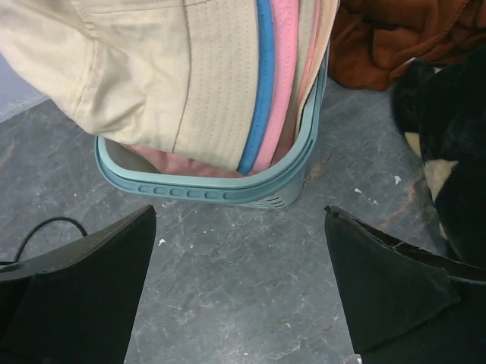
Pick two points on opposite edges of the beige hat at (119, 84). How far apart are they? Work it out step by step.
Real span: about 15.7 cm
Endpoints: (33, 84), (257, 84)
Span in pixels = 257 - 33 = 224 px
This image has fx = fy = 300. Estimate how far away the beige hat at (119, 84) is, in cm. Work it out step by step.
Depth = focal length * real span / span in pixels = 300 * 15.7 / 224 = 21.0 cm
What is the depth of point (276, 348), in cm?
33.2
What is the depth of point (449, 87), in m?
0.287
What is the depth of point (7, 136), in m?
0.566
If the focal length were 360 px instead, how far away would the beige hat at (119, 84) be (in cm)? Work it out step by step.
Depth = focal length * real span / span in pixels = 360 * 15.7 / 224 = 25.2 cm
